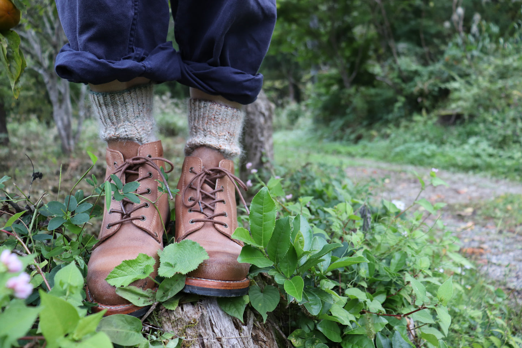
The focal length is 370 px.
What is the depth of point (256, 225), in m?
0.48
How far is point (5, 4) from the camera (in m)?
0.56
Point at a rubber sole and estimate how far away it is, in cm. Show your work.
Location: (216, 287)
Endpoints: (185, 286), (248, 288)
Apparent size = √((248 − 185)² + (288 − 286)²) = 63 px
True size ≈ 8.6 cm
Distance from the camera = focal length × true size ÷ apparent size = 370 × 8.6 ÷ 63 = 50.5 cm
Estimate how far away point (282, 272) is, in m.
0.48
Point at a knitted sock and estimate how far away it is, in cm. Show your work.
Location: (125, 114)
Endpoints: (91, 102), (155, 124)
Apparent size = √((155 − 91)² + (124 − 102)²) = 68 px
True size ≈ 11.6 cm
Distance from the camera = focal length × true size ÷ apparent size = 370 × 11.6 ÷ 68 = 63.1 cm
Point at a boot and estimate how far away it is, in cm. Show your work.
Location: (128, 224)
Endpoints: (109, 313), (145, 144)
Apparent size = √((145 − 109)² + (313 − 144)²) = 173 px
True size ≈ 26.5 cm
Distance from the camera = focal length × true size ÷ apparent size = 370 × 26.5 ÷ 173 = 56.7 cm
